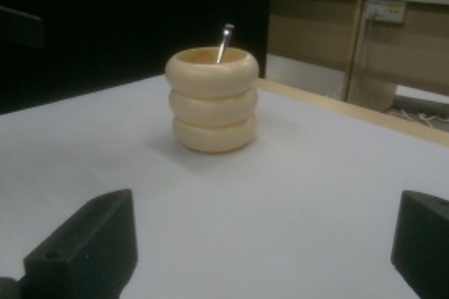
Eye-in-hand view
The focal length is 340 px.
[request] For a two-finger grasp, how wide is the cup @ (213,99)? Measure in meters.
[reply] 0.098 meters.
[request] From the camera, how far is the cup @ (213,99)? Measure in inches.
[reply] 14.1 inches.
